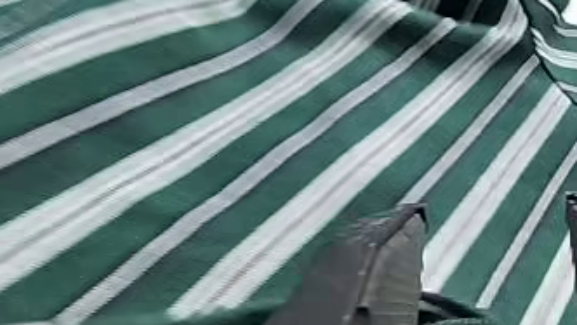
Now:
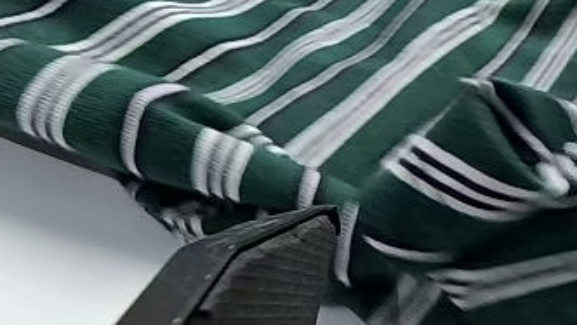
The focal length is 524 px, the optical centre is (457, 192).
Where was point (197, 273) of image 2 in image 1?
on the gripper
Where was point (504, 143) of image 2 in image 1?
moved
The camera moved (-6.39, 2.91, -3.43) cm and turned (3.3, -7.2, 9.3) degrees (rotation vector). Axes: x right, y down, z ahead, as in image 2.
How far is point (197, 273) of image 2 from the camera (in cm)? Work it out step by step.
Same point in image 1: it moves with the camera, so can't triangulate
Estimated depth ≈ 6.6 cm
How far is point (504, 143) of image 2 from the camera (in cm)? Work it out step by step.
Same point in image 1: it moved, so can't triangulate
Estimated depth ≈ 12.2 cm
